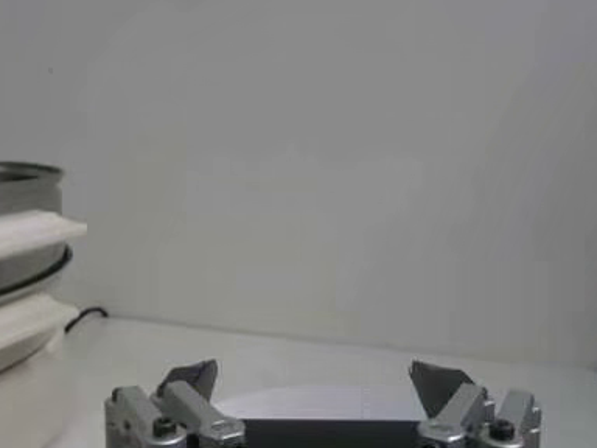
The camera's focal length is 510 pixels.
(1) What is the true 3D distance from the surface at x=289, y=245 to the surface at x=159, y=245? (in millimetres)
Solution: 175
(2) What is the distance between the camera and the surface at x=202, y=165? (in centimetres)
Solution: 63.7
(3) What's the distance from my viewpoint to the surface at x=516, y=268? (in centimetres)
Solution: 58.7
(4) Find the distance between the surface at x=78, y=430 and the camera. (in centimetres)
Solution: 43.1
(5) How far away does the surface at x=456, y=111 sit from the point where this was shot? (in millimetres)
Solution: 568
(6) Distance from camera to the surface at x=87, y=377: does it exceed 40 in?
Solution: Nope.
